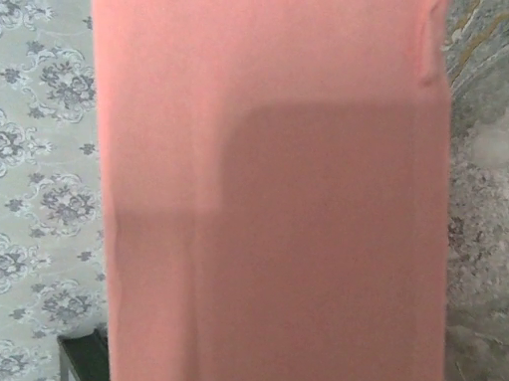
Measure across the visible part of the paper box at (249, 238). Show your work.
Actual size ≈ 4.0 cm
Opposite edges: (106, 238), (446, 238)
Apparent size = 446 - 106 = 340 px
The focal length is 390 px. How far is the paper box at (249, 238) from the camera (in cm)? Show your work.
Depth = focal length * actual size / apparent size = 390 * 4.0 / 340 = 4.6 cm
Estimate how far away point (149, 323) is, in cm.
4.7
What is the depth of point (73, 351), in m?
0.412
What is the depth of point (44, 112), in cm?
35.9
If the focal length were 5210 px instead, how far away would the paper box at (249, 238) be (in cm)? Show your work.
Depth = focal length * actual size / apparent size = 5210 * 4.0 / 340 = 61.3 cm
